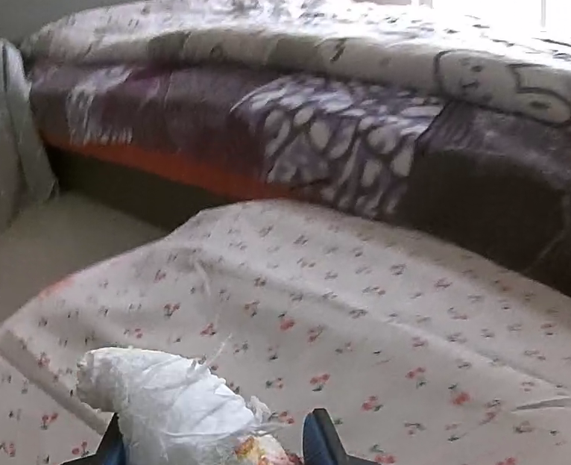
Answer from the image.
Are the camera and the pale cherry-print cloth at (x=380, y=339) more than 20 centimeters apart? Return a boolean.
True

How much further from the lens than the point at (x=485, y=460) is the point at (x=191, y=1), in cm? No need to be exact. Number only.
141

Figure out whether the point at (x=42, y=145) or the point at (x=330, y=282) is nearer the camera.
point at (x=330, y=282)

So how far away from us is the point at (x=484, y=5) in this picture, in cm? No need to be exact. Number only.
214

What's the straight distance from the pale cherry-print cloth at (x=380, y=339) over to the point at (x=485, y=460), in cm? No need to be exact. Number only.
13

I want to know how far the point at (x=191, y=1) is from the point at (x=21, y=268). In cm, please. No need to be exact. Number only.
127

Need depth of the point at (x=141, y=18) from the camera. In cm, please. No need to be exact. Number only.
148

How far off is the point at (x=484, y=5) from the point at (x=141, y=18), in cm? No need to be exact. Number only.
179

